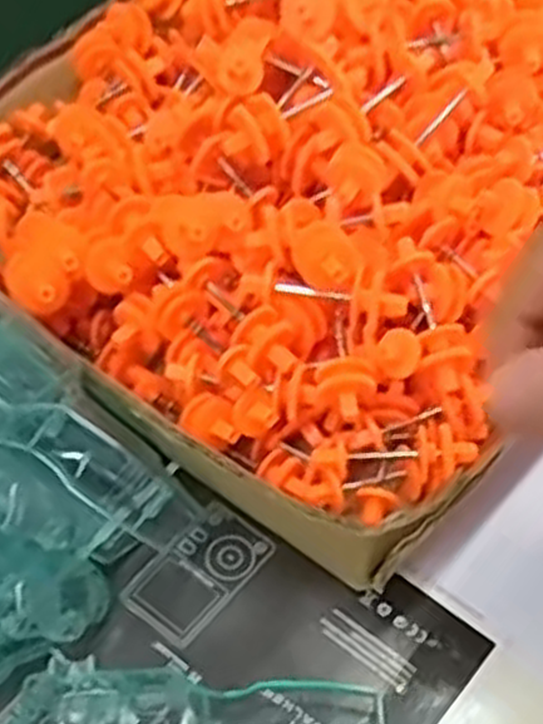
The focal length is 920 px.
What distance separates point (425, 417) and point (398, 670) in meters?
0.099

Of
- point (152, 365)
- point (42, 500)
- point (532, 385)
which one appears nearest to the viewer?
point (532, 385)

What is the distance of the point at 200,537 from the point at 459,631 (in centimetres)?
10.8

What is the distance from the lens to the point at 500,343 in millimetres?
256

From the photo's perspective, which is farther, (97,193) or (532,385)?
(97,193)

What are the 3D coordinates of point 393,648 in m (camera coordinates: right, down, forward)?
(0.045, 0.106, 0.329)

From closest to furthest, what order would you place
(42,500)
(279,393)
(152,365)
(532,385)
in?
(532,385), (42,500), (279,393), (152,365)

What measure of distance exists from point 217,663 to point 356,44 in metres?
0.254

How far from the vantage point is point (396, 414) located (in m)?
0.361

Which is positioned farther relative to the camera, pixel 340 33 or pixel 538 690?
pixel 340 33

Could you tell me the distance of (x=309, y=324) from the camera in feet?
1.182

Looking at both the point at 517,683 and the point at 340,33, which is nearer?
the point at 517,683

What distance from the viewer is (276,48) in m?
0.409

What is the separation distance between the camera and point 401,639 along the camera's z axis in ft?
1.085

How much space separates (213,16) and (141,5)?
5.7cm

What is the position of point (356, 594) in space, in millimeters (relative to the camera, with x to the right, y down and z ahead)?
(32, 88, 342)

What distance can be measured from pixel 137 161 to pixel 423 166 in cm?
11.7

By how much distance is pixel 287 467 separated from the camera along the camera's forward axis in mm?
356

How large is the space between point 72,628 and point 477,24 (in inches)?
11.00

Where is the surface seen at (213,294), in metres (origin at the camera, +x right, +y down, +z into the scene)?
(-0.021, -0.024, 0.363)

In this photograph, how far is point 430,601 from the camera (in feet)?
1.117

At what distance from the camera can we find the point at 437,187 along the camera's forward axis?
1.237 feet

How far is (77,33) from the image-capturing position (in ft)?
1.556
